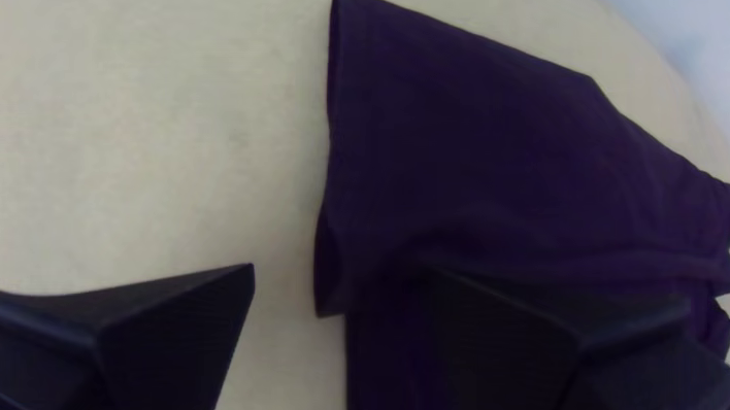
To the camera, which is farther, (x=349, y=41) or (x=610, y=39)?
(x=610, y=39)

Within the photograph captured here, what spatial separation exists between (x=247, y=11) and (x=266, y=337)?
174 mm

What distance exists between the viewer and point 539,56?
9.59 inches

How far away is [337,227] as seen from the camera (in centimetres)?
15.2

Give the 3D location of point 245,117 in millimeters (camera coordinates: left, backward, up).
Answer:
(58, -164, 43)

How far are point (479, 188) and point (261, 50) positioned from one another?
135 mm

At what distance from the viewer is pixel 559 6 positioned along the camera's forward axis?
0.899ft

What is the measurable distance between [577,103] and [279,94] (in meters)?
0.202

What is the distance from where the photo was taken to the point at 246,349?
147 millimetres

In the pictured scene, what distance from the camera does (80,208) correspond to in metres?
0.131

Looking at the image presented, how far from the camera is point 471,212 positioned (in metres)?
0.166

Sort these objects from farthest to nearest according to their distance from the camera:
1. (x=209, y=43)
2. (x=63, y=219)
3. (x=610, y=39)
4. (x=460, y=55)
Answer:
(x=610, y=39), (x=460, y=55), (x=209, y=43), (x=63, y=219)

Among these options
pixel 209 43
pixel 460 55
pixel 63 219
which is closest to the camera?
pixel 63 219

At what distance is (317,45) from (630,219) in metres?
0.247

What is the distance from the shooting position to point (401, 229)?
15.4cm

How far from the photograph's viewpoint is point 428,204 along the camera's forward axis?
161mm

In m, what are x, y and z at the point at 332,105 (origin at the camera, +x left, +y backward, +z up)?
(0.016, -0.176, 0.051)

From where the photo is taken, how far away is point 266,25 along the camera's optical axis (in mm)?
176

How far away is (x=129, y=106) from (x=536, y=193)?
0.224m

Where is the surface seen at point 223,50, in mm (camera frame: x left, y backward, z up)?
(75, -166, 82)

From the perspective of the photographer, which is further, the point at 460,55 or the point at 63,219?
the point at 460,55

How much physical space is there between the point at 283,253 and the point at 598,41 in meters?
0.369

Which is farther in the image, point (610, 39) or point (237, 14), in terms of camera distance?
point (610, 39)
